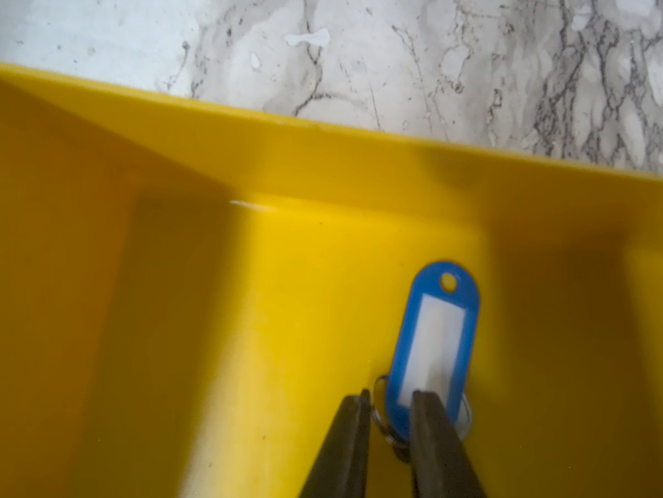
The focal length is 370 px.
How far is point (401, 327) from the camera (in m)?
0.110
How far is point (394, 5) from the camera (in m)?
0.138
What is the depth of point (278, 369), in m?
0.108
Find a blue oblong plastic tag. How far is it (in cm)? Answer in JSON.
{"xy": [438, 330], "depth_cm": 10.9}
